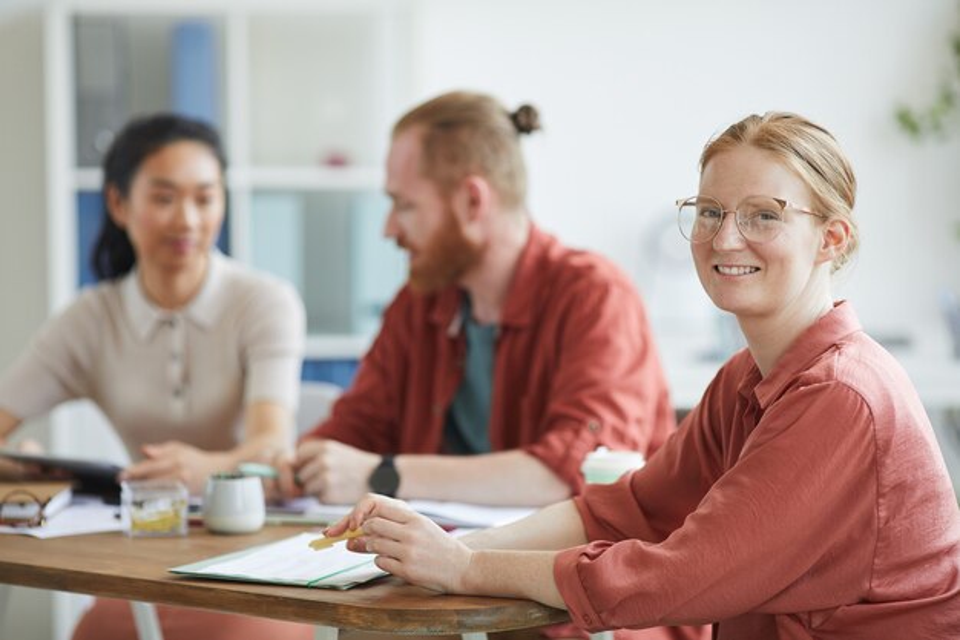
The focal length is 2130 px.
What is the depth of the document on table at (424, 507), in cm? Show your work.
Opposite edges: (266, 511), (526, 516)
Actual size parallel to the image plane ≈ 36.3 cm
Size in the image = √((526 − 266)² + (516 − 511)²) = 260 px
Distance = focal length × actual size / size in the image = 2130 × 36.3 / 260 = 297.4 cm
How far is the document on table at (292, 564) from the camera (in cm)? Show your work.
Opposite edges: (192, 562), (386, 576)
Actual size parallel to the image plane ≈ 23.1 cm
Size in the image = √((386 − 192)² + (576 − 562)²) = 195 px
Distance = focal length × actual size / size in the image = 2130 × 23.1 / 195 = 252.3 cm
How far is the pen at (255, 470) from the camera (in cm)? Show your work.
Opposite edges: (237, 468), (277, 471)
Actual size parallel to the image plane ≈ 5.8 cm
Size in the image = √((277 − 237)² + (471 − 468)²) = 40 px
Distance = focal length × actual size / size in the image = 2130 × 5.8 / 40 = 308.9 cm
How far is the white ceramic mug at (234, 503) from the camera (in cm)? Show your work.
Opposite edges: (201, 505), (265, 505)
Actual size parallel to the image plane ≈ 8.5 cm
Size in the image = 265 − 201 = 64 px
Distance = focal length × actual size / size in the image = 2130 × 8.5 / 64 = 282.9 cm
